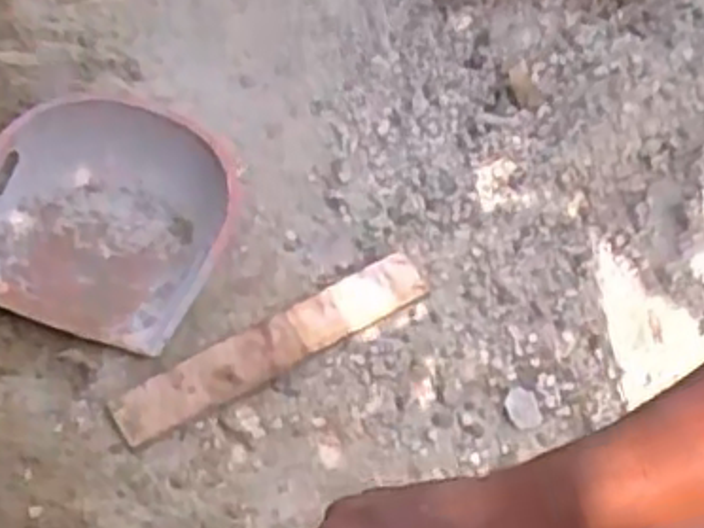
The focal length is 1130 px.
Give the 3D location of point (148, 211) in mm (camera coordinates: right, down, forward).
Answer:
(-335, -87, 1849)

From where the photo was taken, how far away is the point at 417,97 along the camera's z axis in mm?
2052

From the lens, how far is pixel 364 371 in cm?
167.8

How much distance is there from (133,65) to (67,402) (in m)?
0.736

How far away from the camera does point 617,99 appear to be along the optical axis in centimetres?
187.1

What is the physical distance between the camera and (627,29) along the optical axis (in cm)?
193.9

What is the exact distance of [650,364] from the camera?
1.643 m

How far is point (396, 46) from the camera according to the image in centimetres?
212.8

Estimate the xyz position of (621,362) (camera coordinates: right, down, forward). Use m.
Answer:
(0.392, 0.143, 1.670)

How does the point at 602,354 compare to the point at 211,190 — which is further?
the point at 211,190

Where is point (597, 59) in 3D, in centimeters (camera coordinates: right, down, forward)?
(41.3, -34.5, 194.0)

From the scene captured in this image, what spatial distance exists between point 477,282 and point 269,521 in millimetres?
499

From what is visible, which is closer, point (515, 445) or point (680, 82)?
point (515, 445)

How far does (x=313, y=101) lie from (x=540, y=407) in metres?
0.715

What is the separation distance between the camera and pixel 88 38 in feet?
6.857

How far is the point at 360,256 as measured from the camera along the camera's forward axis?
5.959 ft

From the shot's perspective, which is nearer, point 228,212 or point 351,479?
point 351,479

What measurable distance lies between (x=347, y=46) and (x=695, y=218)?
754 millimetres

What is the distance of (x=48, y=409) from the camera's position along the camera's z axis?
1596 millimetres

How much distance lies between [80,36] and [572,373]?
3.584ft

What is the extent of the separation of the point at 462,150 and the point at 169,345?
61.3 centimetres
